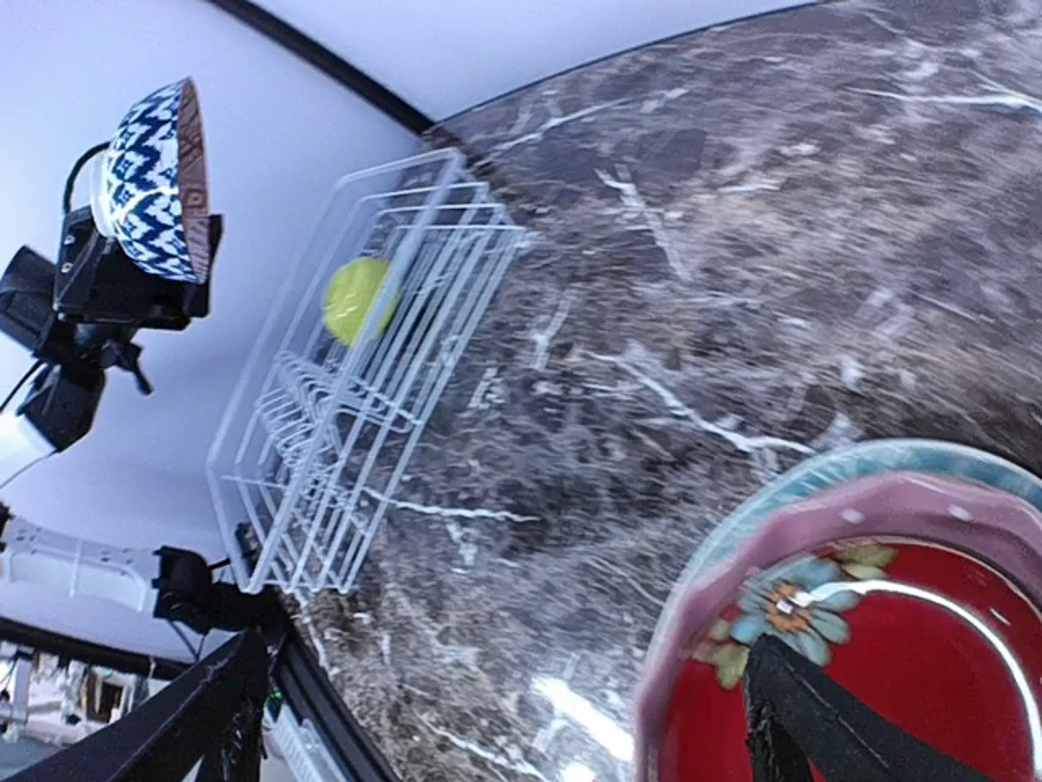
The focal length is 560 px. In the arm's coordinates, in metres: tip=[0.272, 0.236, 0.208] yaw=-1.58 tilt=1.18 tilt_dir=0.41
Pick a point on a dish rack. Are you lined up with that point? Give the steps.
Dish rack: at (328, 416)
Spot straight below the gripper: (808, 663)
Error right in the picture: about -0.266 m
Error up in the picture: about 0.193 m
Picture right, in the arm's axes = (cos(yaw), sin(yaw)) = (cos(-1.58), sin(-1.58)) = (-0.009, -1.000)
Picture up, in the arm's axes = (-sin(yaw), cos(yaw)) = (1.000, -0.009)
Move = error right * picture right + error up * picture up = -0.266 * (-0.009, -1.000) + 0.193 * (1.000, -0.009) = (0.195, 0.264) m
Goal = tip + move = (0.272, 0.236) + (0.195, 0.264) = (0.467, 0.500) m
Distance to move = sqrt(0.195^2 + 0.264^2) = 0.328 m
Lined up (within 0.02 m)? 0.328 >= 0.02, so no
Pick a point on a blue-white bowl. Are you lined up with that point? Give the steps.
Blue-white bowl: at (150, 202)
Spot straight below the gripper: (808, 663)
Error right in the picture: about -0.146 m
Error up in the picture: about 0.192 m
Picture right, in the arm's axes = (cos(yaw), sin(yaw)) = (cos(-1.58), sin(-1.58)) = (-0.009, -1.000)
Picture up, in the arm's axes = (-sin(yaw), cos(yaw)) = (1.000, -0.009)
Move = error right * picture right + error up * picture up = -0.146 * (-0.009, -1.000) + 0.192 * (1.000, -0.009) = (0.193, 0.144) m
Goal = tip + move = (0.272, 0.236) + (0.193, 0.144) = (0.465, 0.380) m
Distance to move = sqrt(0.193^2 + 0.144^2) = 0.241 m
Lined up (within 0.02 m)? 0.241 >= 0.02, so no
